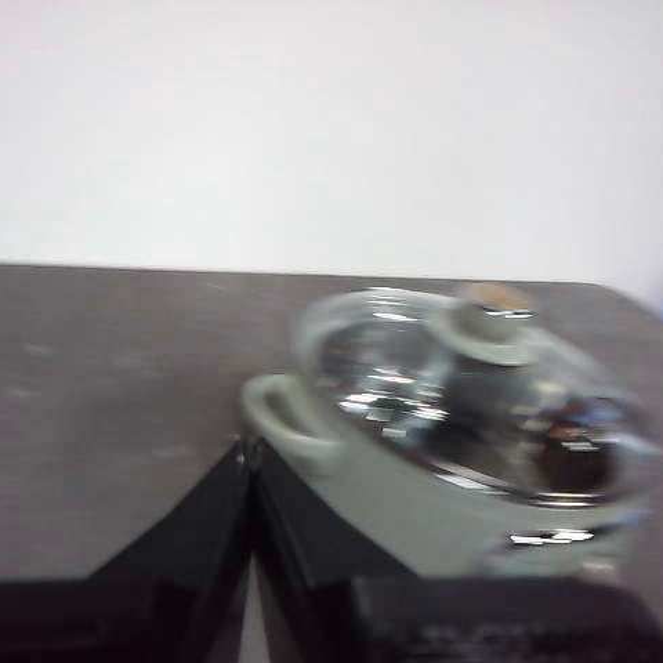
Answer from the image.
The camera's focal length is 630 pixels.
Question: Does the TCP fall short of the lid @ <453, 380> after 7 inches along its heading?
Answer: yes

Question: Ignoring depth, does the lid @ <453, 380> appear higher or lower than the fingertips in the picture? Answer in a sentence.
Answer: The lid @ <453, 380> is higher in the picture.

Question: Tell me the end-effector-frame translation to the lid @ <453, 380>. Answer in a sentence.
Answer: The TCP reaches the lid @ <453, 380> after a tool-frame translation of 13.9 centimeters right, 11.2 centimeters down and 28.9 centimeters forward.

